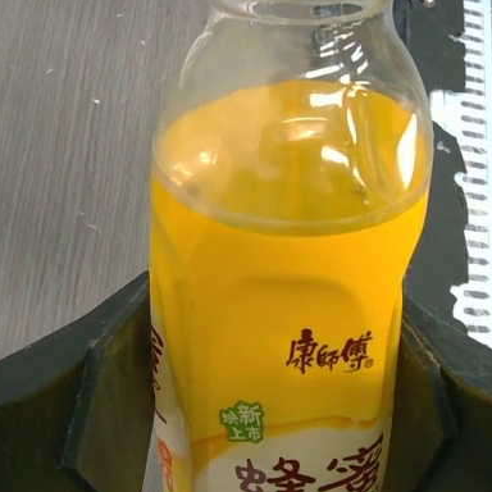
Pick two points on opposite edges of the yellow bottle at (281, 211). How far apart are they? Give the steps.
Physical size ~ 4.1 cm
Edge pixels: (152, 210), (424, 214)
Size in the image = sqrt((424 - 152)**2 + (214 - 210)**2) = 272 px
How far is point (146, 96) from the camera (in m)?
0.341
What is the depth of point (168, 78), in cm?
34.7
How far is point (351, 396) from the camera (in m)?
0.088
